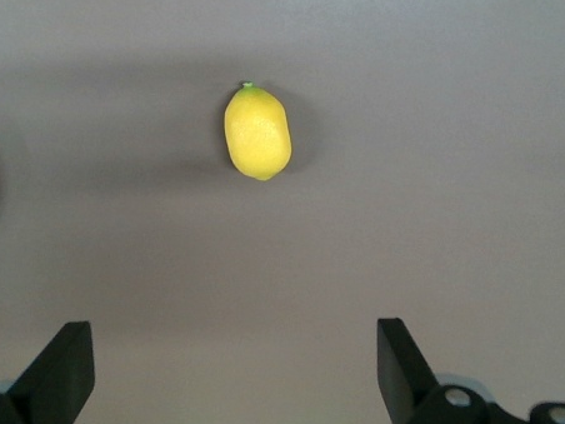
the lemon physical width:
56 mm
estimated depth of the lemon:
433 mm
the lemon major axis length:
93 mm
